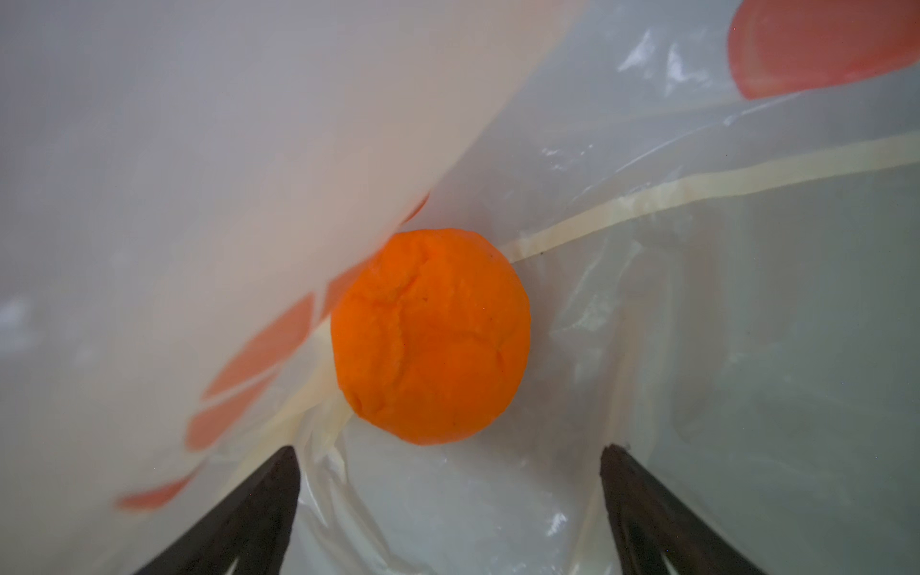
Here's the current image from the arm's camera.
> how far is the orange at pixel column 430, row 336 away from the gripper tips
Approx. 0.035 meters.
